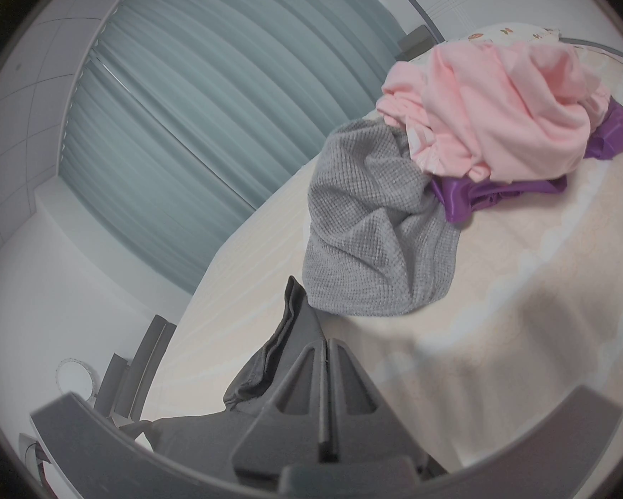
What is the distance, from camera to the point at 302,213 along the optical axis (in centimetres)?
42.2

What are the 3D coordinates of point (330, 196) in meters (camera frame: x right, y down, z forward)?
(0.015, -0.043, 0.147)

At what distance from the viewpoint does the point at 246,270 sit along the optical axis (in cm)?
46.2

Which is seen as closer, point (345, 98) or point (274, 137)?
point (345, 98)

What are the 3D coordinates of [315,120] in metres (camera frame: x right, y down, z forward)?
(0.015, -0.772, 0.968)

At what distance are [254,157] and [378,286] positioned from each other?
49.88 inches

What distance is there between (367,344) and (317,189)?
128 mm

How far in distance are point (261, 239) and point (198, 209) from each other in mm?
1200

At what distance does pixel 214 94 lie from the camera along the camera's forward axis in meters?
0.862

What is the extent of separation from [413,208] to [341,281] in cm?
8.2

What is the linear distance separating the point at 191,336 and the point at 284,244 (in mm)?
430

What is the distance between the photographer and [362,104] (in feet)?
2.918

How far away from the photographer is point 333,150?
0.129 metres

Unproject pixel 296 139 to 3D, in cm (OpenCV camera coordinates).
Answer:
(-10.3, -68.2, 105.0)

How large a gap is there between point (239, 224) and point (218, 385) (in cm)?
138.2

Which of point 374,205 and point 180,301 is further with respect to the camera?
point 180,301

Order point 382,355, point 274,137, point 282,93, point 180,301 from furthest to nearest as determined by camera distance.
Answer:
1. point 180,301
2. point 274,137
3. point 282,93
4. point 382,355

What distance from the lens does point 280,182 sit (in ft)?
4.057

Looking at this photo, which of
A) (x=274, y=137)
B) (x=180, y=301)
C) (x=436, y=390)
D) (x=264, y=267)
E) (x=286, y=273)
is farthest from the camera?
(x=180, y=301)

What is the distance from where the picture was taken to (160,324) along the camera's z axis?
5.480ft

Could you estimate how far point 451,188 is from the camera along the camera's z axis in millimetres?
102

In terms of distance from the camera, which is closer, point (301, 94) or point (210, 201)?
point (301, 94)

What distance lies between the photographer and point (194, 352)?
1.261ft
